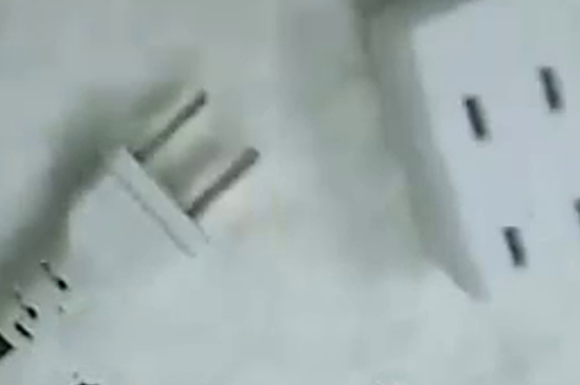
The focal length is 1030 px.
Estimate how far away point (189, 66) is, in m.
0.177
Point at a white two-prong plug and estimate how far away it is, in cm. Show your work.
Position in the image: (134, 220)
Opposite edges: (14, 298), (224, 152)
Size in pixels = √((224 − 14)² + (298 − 152)²) = 256 px
Physical size ≈ 4.7 cm
Depth = focal length × physical size ÷ size in pixels = 1030 × 4.7 ÷ 256 = 18.9 cm
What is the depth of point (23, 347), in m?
0.193
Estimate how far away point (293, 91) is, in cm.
17.8
